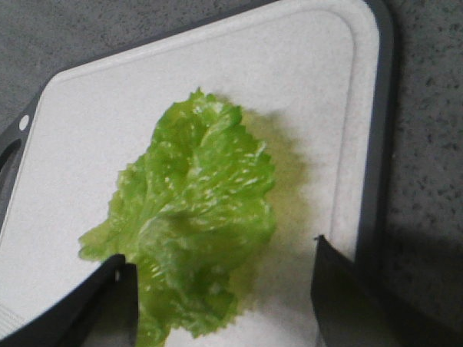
**Question:** Along the approach direction, how far must the gripper still advance to reach the lettuce? Roughly is fine. Write numbers in words.
**Answer:** four centimetres

**Question:** is the lettuce left of the jaws
**Answer:** yes

